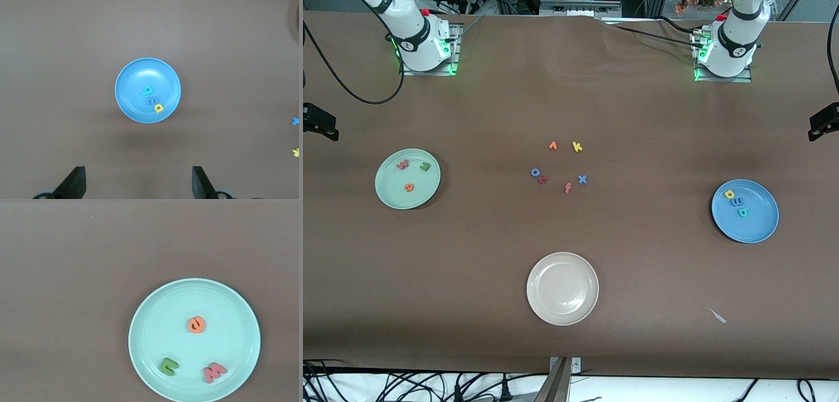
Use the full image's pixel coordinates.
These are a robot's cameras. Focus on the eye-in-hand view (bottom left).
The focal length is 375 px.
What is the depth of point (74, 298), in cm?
57.8
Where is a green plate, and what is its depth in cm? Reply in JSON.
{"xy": [168, 318], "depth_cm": 57.5}
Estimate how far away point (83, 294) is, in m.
0.576
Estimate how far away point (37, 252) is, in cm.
56.3
